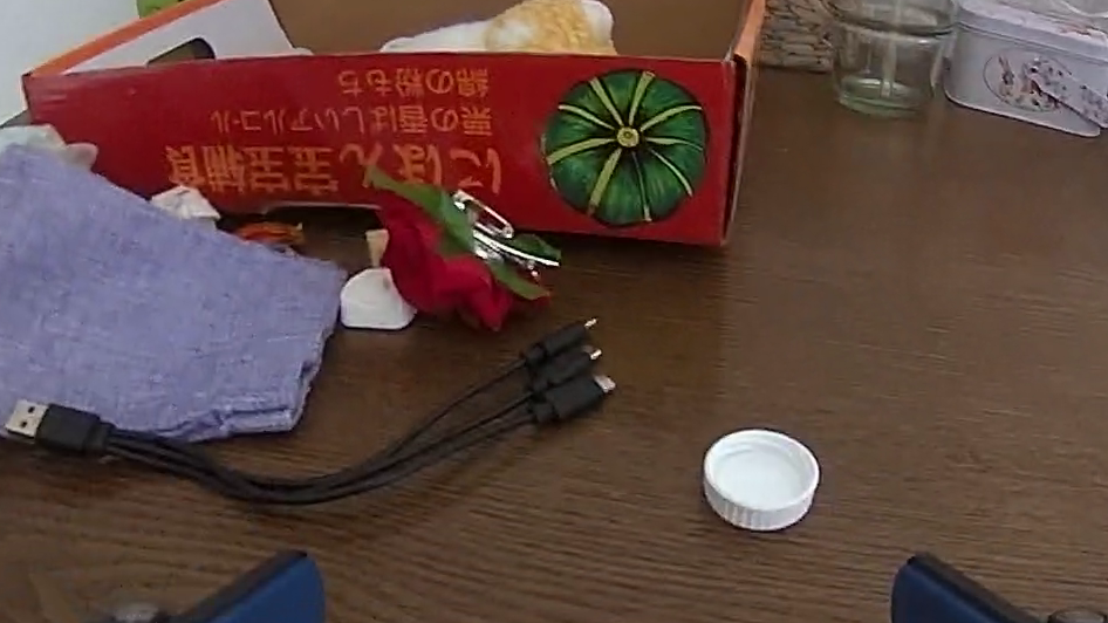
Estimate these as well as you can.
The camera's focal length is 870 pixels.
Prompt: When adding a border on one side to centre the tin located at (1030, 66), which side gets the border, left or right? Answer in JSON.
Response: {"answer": "right"}

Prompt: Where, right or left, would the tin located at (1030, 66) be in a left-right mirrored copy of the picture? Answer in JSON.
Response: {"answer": "left"}

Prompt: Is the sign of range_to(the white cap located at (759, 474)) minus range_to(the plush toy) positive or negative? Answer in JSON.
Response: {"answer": "negative"}

